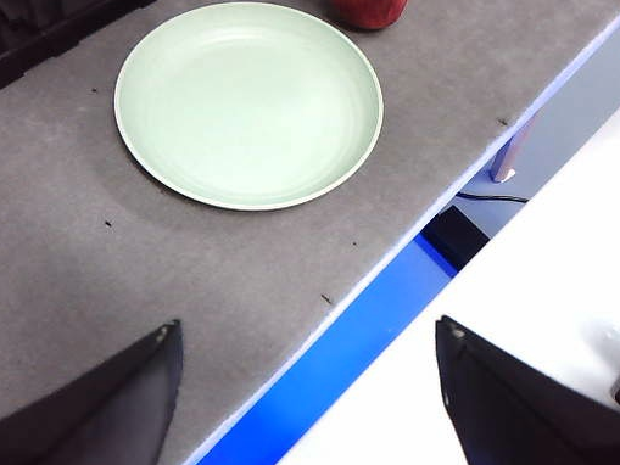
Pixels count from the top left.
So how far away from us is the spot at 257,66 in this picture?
approx. 45.2 cm
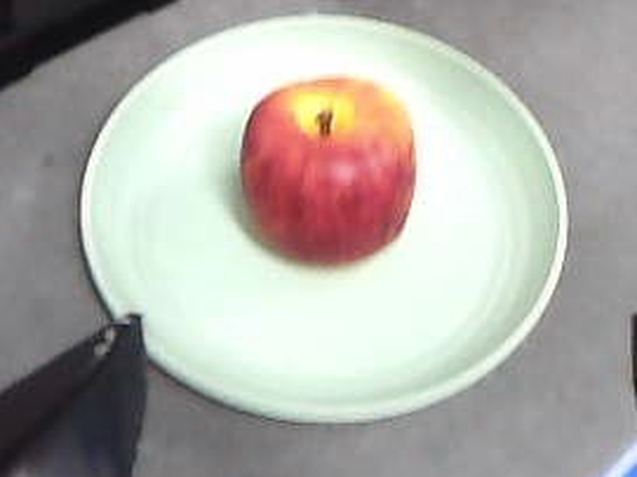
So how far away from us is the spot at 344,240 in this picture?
approx. 41.1 cm
